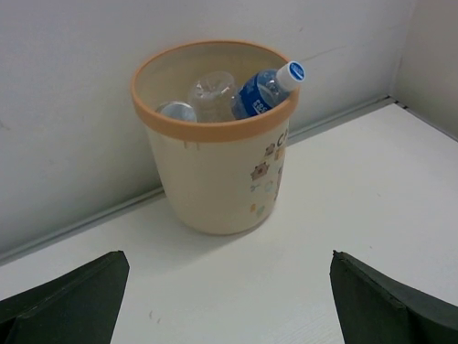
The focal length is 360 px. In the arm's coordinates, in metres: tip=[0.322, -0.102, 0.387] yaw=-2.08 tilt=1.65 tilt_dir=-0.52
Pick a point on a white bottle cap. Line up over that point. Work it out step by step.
White bottle cap: at (289, 75)
Spot straight below the gripper: below the image
Error right in the image: about 0.067 m
Error up in the image: about 0.347 m
Image right, in the arm's axes = (cos(yaw), sin(yaw)) = (cos(-2.08), sin(-2.08)) = (-0.487, -0.873)
Image up, in the arm's axes = (-sin(yaw), cos(yaw)) = (0.873, -0.487)
Move = error right * image right + error up * image up = 0.067 * (-0.487, -0.873) + 0.347 * (0.873, -0.487) = (0.270, -0.227) m
New position = tip + move = (0.322, -0.102) + (0.270, -0.227) = (0.592, -0.329) m
Distance to move = sqrt(0.270^2 + (-0.227)^2) = 0.353 m
Lined up before the move (within 0.02 m)? 0.353 >= 0.02, so no
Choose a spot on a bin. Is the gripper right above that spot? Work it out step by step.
Bin: at (220, 169)
Spot straight below the gripper: below the image
Error right in the image: about -0.027 m
Error up in the image: about 0.307 m
Image right, in the arm's axes = (cos(yaw), sin(yaw)) = (cos(-2.08), sin(-2.08)) = (-0.487, -0.873)
Image up, in the arm's axes = (-sin(yaw), cos(yaw)) = (0.873, -0.487)
Move = error right * image right + error up * image up = -0.027 * (-0.487, -0.873) + 0.307 * (0.873, -0.487) = (0.281, -0.126) m
New position = tip + move = (0.322, -0.102) + (0.281, -0.126) = (0.603, -0.228) m
Distance to move = sqrt(0.281^2 + (-0.126)^2) = 0.308 m
Lined up (within 0.02 m)? 0.308 >= 0.02, so no
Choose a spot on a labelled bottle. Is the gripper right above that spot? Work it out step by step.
Labelled bottle: at (271, 86)
Spot straight below the gripper: below the image
Error right in the image: about 0.047 m
Error up in the image: about 0.362 m
Image right, in the arm's axes = (cos(yaw), sin(yaw)) = (cos(-2.08), sin(-2.08)) = (-0.487, -0.873)
Image up, in the arm's axes = (-sin(yaw), cos(yaw)) = (0.873, -0.487)
Move = error right * image right + error up * image up = 0.047 * (-0.487, -0.873) + 0.362 * (0.873, -0.487) = (0.293, -0.217) m
New position = tip + move = (0.322, -0.102) + (0.293, -0.217) = (0.615, -0.319) m
Distance to move = sqrt(0.293^2 + (-0.217)^2) = 0.365 m
Lined up (within 0.02 m)? 0.365 >= 0.02, so no
